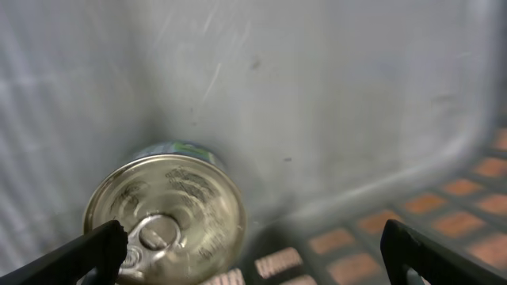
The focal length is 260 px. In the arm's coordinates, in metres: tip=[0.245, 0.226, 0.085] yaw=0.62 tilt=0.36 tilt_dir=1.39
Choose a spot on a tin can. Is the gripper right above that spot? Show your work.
Tin can: at (169, 195)
Going straight down, the gripper lands at: (223, 174)
Gap right in the image ≈ -0.030 m
Gap up in the image ≈ 0.002 m
Image right, in the arm's axes = (cos(yaw), sin(yaw)) = (cos(0.62), sin(0.62)) = (0.814, 0.581)
Image up, in the arm's axes = (-sin(yaw), cos(yaw)) = (-0.581, 0.814)
Move = gap right · image right + gap up · image up = -0.030 · (0.814, 0.581) + 0.002 · (-0.581, 0.814) = (-0.026, -0.016) m
Goal = tip + move = (0.245, 0.226) + (-0.026, -0.016) = (0.219, 0.210) m
Length of the move = √((-0.026)² + (-0.016)²) = 0.031 m
Lined up (within 0.02 m)? 0.031 ≥ 0.02, so no
